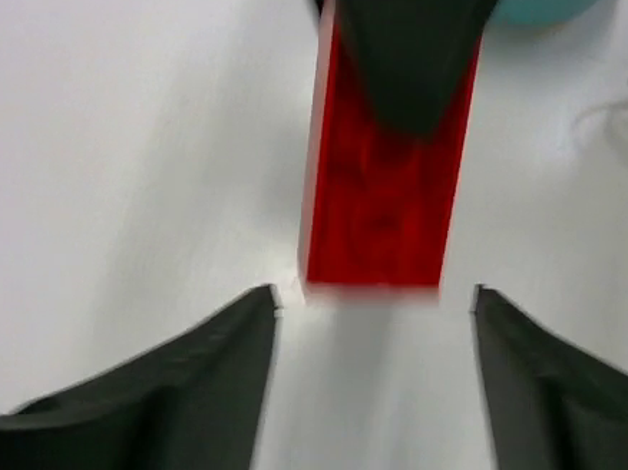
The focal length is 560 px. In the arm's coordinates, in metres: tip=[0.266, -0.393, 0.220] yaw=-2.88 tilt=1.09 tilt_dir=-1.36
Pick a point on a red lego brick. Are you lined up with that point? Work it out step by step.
Red lego brick: pixel (382, 186)
Going straight down, the gripper lands at: (372, 301)
Gap right in the picture ≈ 0.001 m
Gap up in the picture ≈ 0.023 m
Picture right, in the arm's axes = (cos(yaw), sin(yaw)) = (cos(-2.88), sin(-2.88)) = (-0.966, -0.259)
Picture up, in the arm's axes = (-sin(yaw), cos(yaw)) = (0.259, -0.966)
Move = gap right · picture right + gap up · picture up = 0.001 · (-0.966, -0.259) + 0.023 · (0.259, -0.966) = (0.005, -0.022) m
New position = tip + move = (0.266, -0.393) + (0.005, -0.022) = (0.271, -0.415) m
Length of the move = √(0.005² + (-0.022)²) = 0.023 m
Lined up (within 0.02 m)? 0.023 ≥ 0.02, so no
